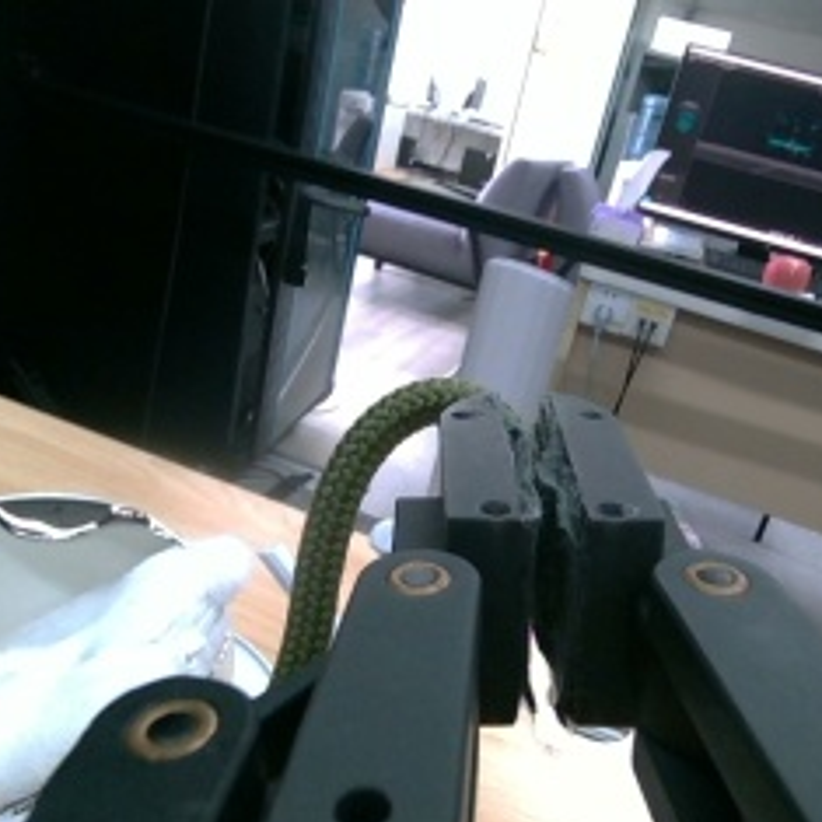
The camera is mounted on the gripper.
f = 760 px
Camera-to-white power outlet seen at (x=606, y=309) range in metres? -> About 1.491 m.
